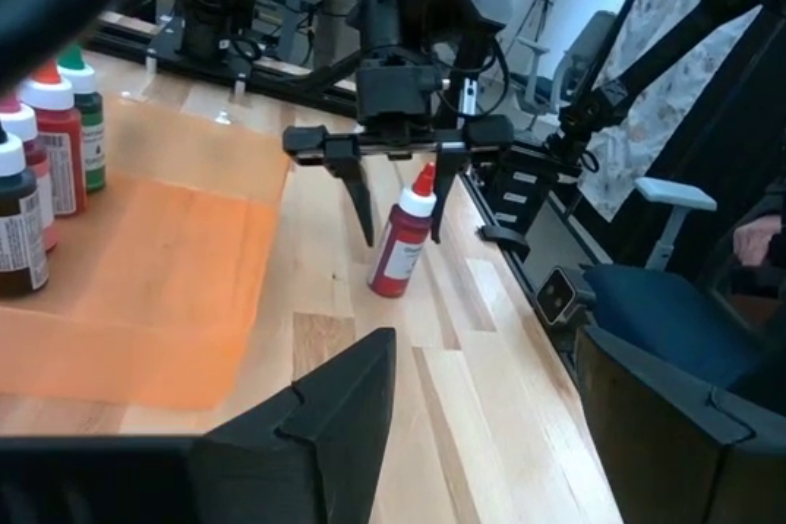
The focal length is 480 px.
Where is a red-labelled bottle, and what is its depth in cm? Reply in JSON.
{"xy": [412, 212], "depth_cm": 37.6}
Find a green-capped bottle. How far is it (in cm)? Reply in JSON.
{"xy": [78, 72], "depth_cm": 32.5}
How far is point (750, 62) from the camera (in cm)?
191.2
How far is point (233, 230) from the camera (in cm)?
41.1
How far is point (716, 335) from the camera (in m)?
1.127
